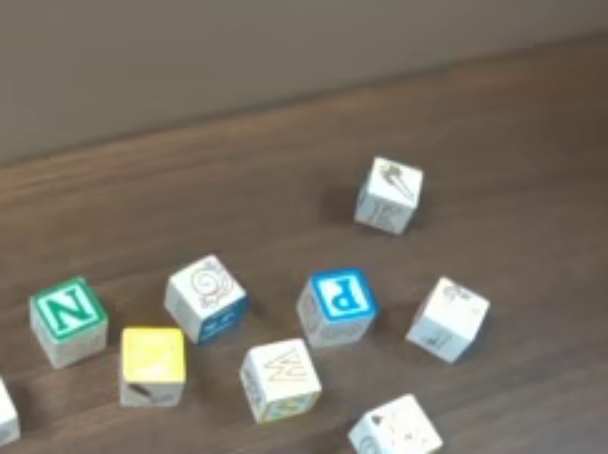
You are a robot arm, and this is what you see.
(1) I want to know how far the topmost cube @ (393, 189) is from the camera.
[1] 270 millimetres
[2] 481 millimetres
Solution: 2
(2) I want to know how far the yellow-faced cube @ (152, 347) is from the camera.
[1] 593 millimetres
[2] 404 millimetres
[3] 187 millimetres
[4] 275 millimetres
Solution: 2
(3) Can you estimate how wide the yellow-faced cube @ (152, 347) actually is?
[1] 31 millimetres
[2] 15 millimetres
[3] 62 millimetres
[4] 127 millimetres
Solution: 1
